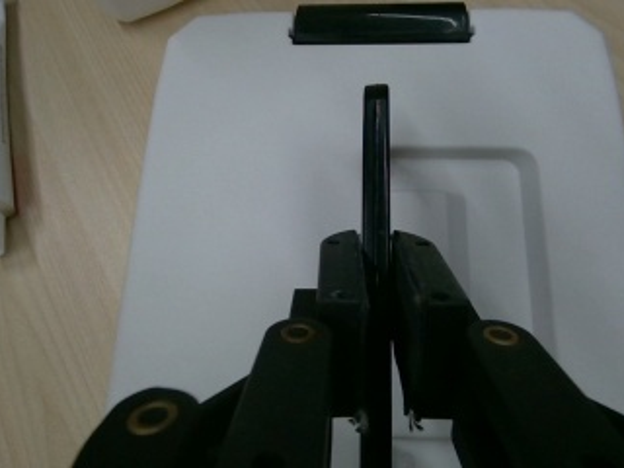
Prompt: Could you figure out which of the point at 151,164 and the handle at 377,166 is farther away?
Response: The point at 151,164.

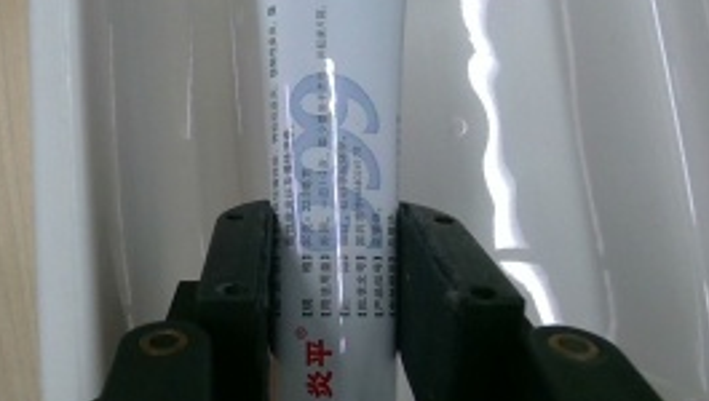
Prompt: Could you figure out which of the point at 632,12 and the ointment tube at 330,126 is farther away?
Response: The point at 632,12.

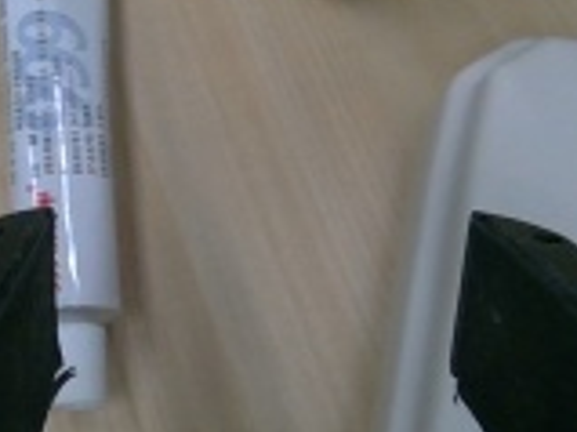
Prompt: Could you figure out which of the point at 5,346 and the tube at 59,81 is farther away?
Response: The tube at 59,81.

